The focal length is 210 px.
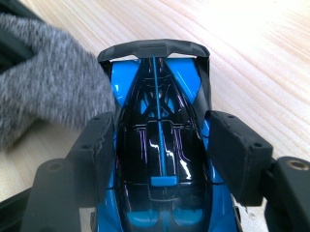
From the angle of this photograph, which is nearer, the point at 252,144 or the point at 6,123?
the point at 252,144

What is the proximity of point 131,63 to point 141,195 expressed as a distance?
0.227ft

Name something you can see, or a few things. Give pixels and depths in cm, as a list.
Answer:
- blue-and-black toy racing car [161, 160]: 8.4 cm

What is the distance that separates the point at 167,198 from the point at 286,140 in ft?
0.32

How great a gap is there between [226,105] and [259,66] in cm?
4.8

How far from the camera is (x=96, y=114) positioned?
9.9 cm

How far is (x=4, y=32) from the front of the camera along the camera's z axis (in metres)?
0.10

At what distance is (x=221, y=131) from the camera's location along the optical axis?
8.3 centimetres

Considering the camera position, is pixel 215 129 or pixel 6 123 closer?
pixel 215 129

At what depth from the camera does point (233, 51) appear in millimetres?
176

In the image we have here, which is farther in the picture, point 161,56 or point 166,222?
point 161,56

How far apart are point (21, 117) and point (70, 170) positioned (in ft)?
0.24

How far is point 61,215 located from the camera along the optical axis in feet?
0.15

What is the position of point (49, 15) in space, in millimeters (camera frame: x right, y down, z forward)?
(-103, -98, 199)

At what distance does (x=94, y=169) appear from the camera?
0.218 feet

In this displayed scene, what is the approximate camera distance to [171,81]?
105 millimetres

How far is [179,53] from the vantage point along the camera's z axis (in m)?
0.12

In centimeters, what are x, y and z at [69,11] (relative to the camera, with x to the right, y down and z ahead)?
(-8.5, -10.4, 20.3)
